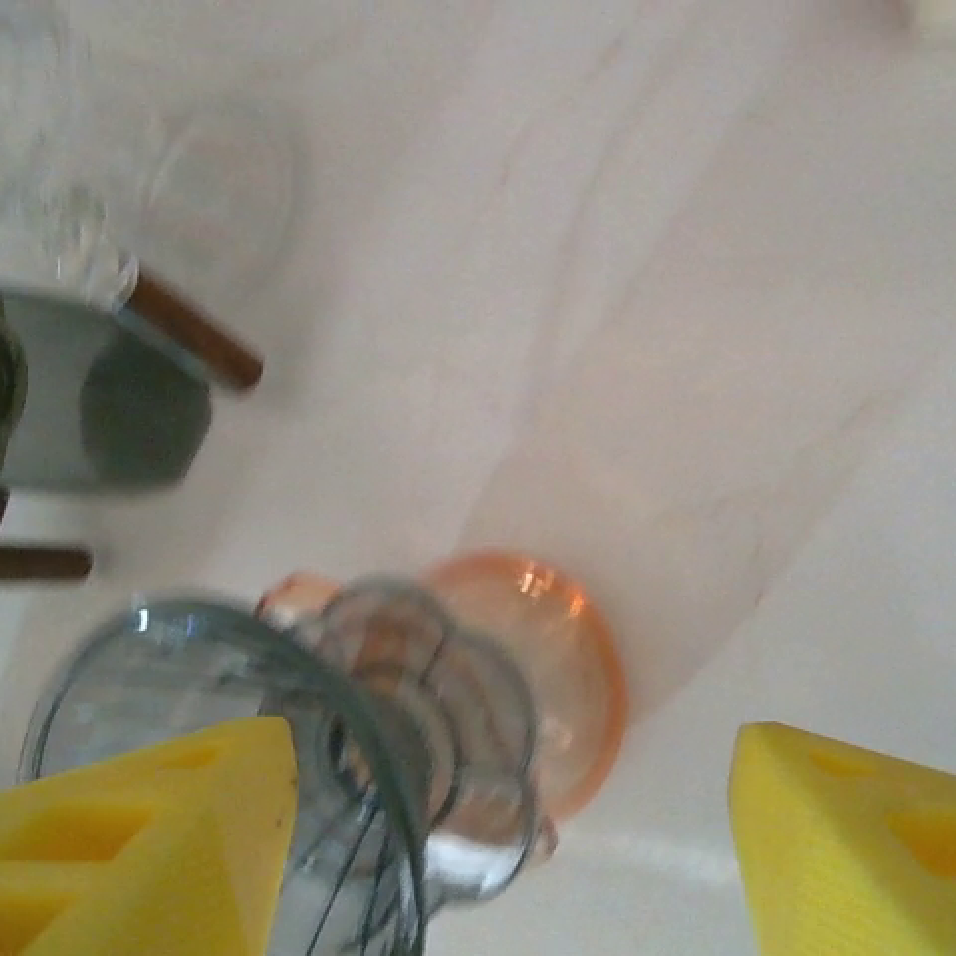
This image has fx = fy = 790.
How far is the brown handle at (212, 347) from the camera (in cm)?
29.1
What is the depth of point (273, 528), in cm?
35.4
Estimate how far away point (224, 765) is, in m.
0.08
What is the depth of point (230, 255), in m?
0.37
